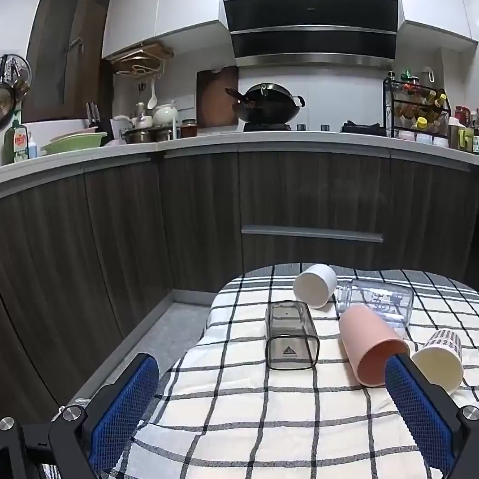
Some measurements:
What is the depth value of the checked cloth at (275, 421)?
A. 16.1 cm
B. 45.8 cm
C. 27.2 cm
C.
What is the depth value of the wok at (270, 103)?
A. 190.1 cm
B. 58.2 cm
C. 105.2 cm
C.
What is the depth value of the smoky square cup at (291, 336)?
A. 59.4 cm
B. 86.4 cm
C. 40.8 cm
C.
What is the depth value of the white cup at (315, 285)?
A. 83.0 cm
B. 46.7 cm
B.
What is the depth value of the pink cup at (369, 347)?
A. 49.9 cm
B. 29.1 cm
B.
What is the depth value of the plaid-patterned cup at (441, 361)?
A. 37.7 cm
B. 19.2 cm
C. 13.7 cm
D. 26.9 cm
D.
